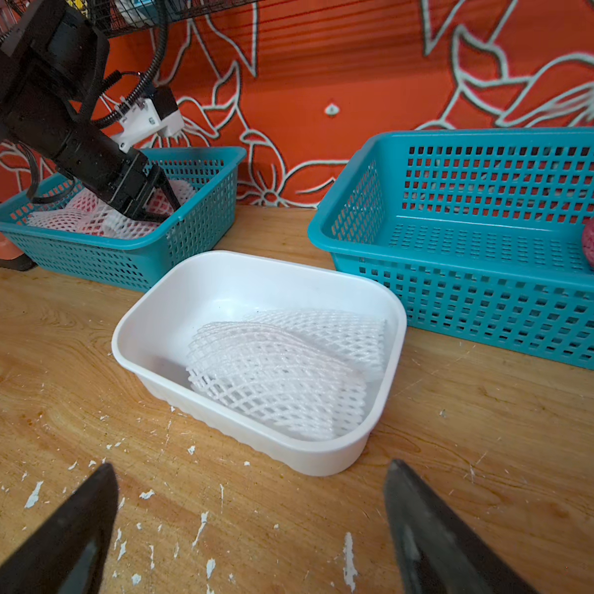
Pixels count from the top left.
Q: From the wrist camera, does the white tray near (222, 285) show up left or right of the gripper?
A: Left, as far as I can tell.
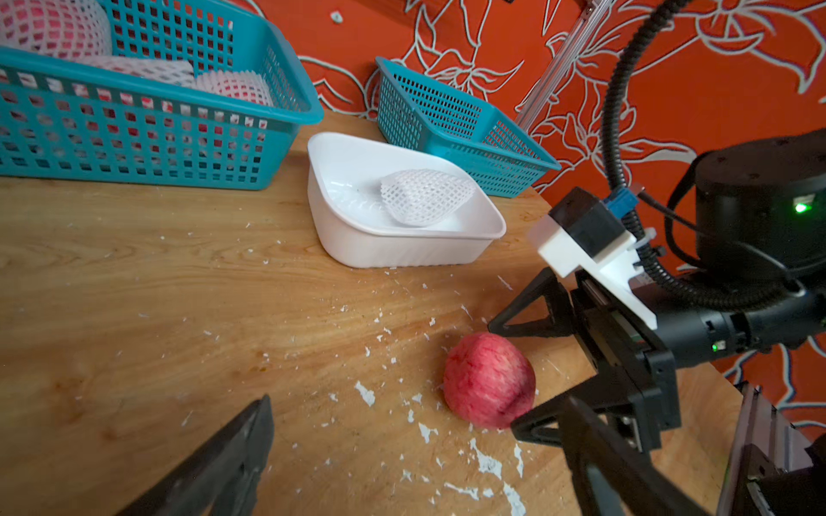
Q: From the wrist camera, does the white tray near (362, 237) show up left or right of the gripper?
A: Left, as far as I can tell.
